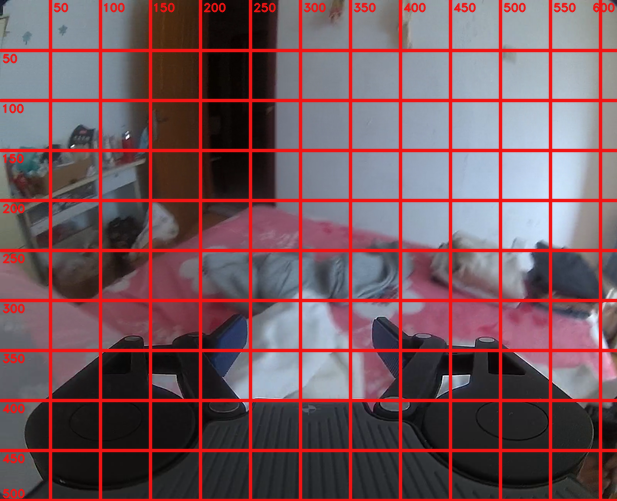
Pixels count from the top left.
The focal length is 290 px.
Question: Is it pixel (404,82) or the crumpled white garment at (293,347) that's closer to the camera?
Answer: The crumpled white garment at (293,347) is in front.

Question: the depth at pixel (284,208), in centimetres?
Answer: Roughly 210cm.

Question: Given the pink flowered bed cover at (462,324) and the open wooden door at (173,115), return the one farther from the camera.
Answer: I'd go with the open wooden door.

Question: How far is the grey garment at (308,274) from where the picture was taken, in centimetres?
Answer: It's roughly 72cm from the lens.

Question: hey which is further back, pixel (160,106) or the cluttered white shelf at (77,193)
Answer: Pixel (160,106), by depth.

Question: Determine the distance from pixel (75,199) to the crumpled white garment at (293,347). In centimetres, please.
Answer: 147cm or so.

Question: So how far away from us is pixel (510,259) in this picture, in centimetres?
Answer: It's roughly 76cm from the lens.

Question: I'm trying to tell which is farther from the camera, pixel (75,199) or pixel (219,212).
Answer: The farther one is pixel (219,212).

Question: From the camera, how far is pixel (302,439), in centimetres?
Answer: 5cm from the camera.

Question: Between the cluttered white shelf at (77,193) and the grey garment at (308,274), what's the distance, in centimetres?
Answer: 136cm or so.

